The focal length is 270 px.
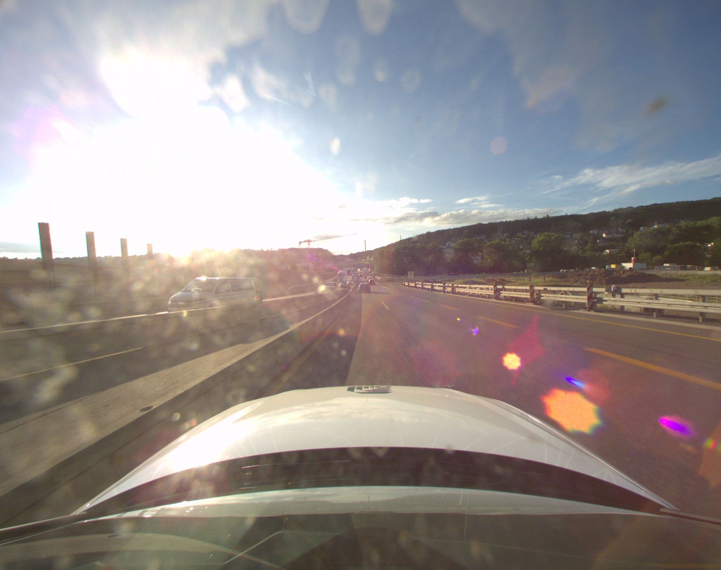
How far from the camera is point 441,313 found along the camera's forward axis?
44.0ft

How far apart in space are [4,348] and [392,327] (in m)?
8.63

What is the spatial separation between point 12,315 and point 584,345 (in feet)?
68.8

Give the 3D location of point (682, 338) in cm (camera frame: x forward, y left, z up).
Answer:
(684, -805, -137)

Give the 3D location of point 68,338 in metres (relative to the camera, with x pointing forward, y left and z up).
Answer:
(5.34, 5.89, -1.06)

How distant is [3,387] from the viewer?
4241 millimetres

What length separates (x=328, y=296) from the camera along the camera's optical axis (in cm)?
2399

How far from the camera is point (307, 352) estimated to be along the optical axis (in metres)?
6.15

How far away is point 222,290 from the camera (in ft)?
43.4

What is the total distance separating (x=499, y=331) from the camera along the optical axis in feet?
27.2

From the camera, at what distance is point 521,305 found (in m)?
16.7

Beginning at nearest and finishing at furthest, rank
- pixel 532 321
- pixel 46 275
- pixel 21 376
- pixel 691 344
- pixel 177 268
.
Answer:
pixel 21 376, pixel 691 344, pixel 532 321, pixel 46 275, pixel 177 268

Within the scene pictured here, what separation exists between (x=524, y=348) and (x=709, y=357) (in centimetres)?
306

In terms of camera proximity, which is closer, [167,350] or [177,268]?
[167,350]

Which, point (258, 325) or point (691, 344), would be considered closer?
point (691, 344)

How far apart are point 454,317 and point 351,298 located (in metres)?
17.0

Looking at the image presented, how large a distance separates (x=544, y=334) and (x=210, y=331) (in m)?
10.4

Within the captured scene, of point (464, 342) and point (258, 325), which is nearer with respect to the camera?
point (464, 342)

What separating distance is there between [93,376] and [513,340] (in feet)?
29.1

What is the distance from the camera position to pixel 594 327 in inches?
339

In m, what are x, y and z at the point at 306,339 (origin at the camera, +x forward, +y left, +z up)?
(6.88, 1.51, -1.42)

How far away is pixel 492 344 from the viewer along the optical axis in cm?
654

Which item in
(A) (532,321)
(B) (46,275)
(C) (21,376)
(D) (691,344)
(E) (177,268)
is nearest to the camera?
(C) (21,376)
